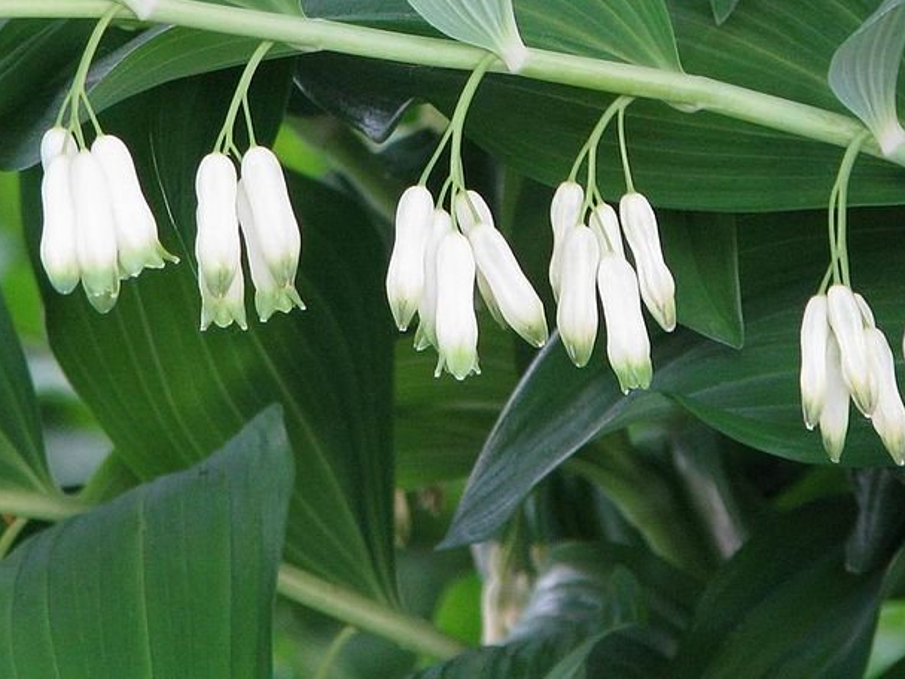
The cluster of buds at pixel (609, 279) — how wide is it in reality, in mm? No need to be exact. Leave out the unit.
18

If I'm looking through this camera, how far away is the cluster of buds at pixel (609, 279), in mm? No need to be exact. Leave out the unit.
451

